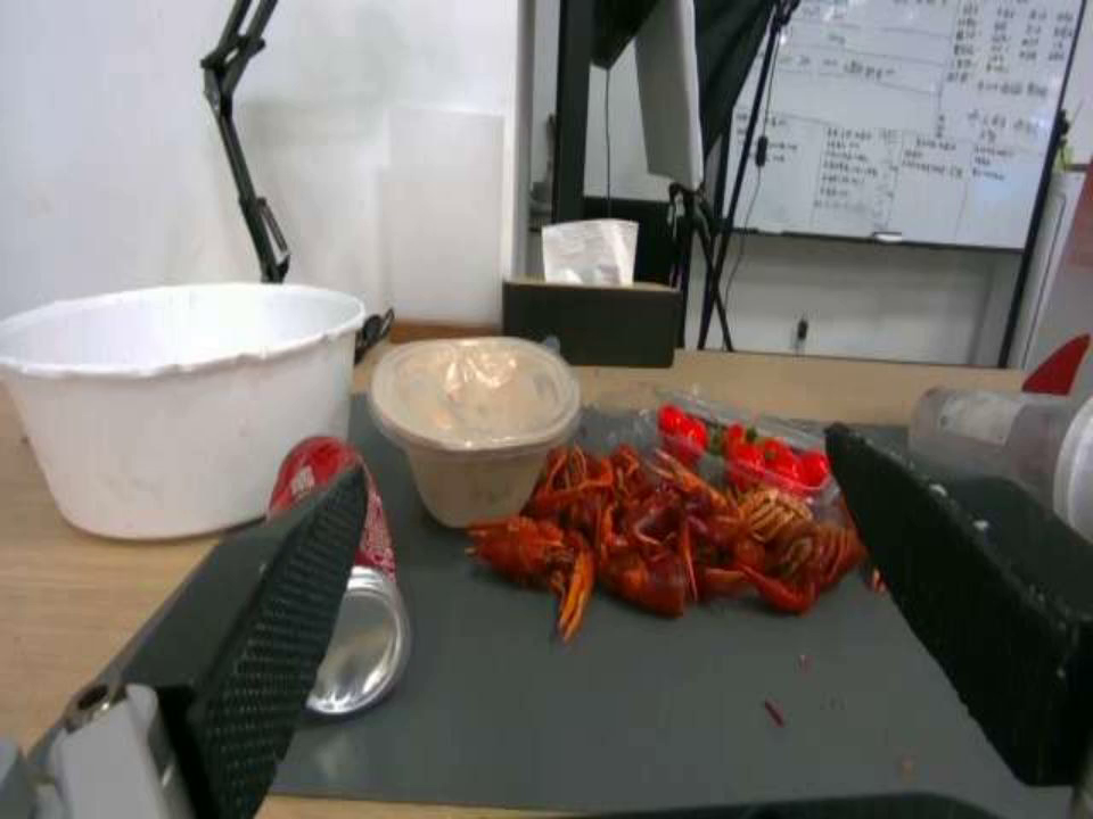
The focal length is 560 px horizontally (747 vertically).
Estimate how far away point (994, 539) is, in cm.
7.9
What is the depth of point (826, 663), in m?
0.287
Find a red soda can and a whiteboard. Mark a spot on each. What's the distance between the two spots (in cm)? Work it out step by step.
Red soda can: at (367, 643), depth ≈ 23.7 cm
Whiteboard: at (910, 125), depth ≈ 238.9 cm
Gap in the image plane ≈ 195.7 cm
Depth gap = 238.9 - 23.7 = 215.2 cm
Total distance = sqrt(gap in the image plane^2 + depth gap^2) = sqrt(195.7^2 + 215.2^2) = 290.9 cm
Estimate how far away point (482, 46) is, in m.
0.741
